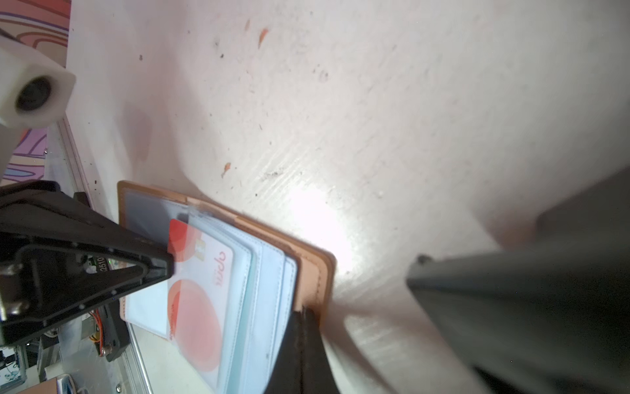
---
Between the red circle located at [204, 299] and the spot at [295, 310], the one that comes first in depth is the spot at [295, 310].
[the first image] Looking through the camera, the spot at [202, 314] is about 0.131 m away.
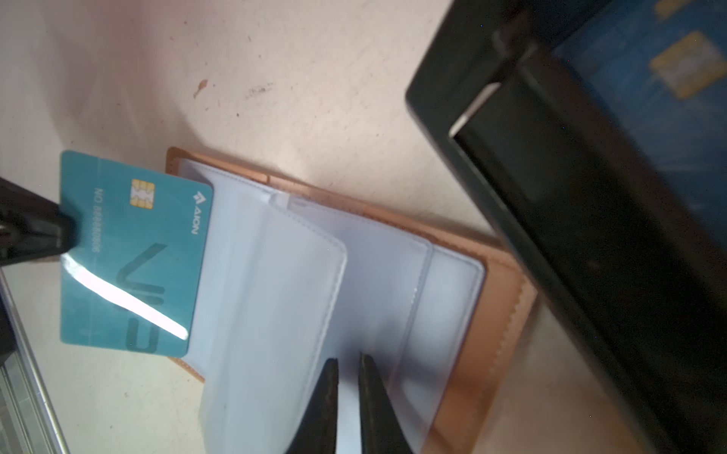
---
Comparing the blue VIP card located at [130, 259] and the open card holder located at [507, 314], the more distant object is the blue VIP card.
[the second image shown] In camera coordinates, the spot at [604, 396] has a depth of 0.077 m.
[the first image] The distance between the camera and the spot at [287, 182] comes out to 0.097 m.
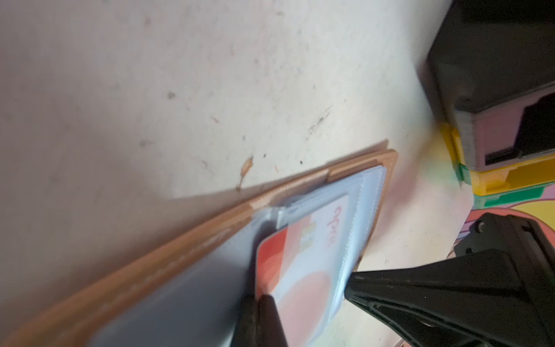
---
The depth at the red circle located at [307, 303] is 0.131 m.
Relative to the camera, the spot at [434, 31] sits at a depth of 0.135 m.
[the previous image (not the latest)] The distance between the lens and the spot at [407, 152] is 0.092 m.
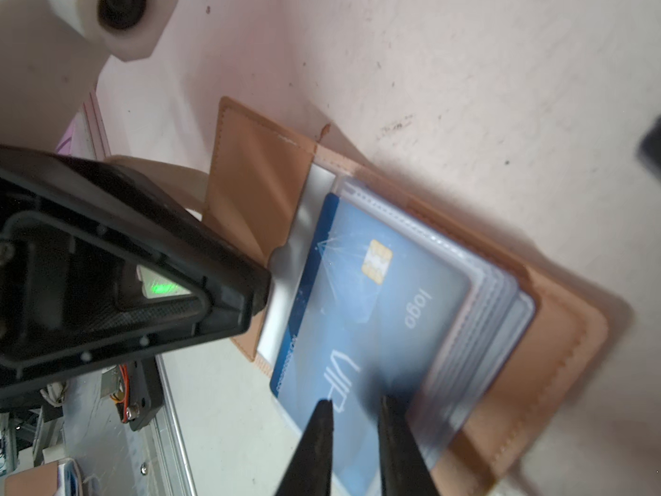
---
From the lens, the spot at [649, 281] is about 0.061 m away.
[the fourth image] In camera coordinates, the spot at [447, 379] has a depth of 0.084 m.
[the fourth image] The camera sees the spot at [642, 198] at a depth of 0.060 m.
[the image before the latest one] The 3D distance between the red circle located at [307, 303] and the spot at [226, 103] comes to 0.106 m.
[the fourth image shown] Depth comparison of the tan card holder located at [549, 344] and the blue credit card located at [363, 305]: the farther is the blue credit card.
